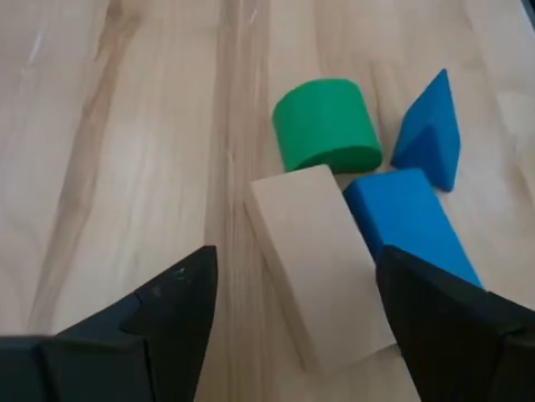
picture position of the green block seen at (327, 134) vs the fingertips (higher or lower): higher
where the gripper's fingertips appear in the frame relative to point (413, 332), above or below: above
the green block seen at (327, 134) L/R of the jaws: right
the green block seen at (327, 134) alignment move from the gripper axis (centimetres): right 1.3 / up 3.5
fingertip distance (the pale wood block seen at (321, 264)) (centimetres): 0.8
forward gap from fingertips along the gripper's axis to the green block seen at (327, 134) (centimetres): 3.0
